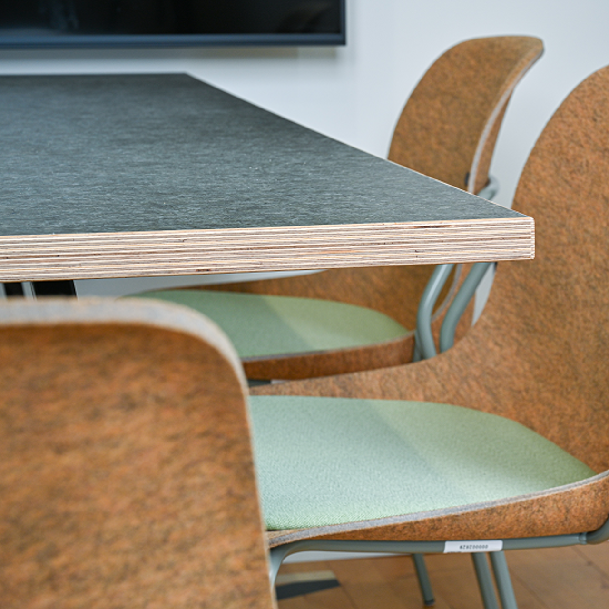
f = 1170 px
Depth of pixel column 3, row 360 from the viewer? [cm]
The camera is 64.7cm from pixel column 3, row 360.
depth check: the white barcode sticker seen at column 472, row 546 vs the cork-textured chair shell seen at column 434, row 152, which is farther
The cork-textured chair shell sits farther back.
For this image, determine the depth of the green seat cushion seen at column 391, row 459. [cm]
112.3cm from the camera.
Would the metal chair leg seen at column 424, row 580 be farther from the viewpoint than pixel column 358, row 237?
Yes.
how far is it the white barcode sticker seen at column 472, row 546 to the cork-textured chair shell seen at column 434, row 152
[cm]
Somewhere around 70.1cm.
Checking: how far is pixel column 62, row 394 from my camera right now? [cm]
Roughly 65.3cm from the viewpoint.
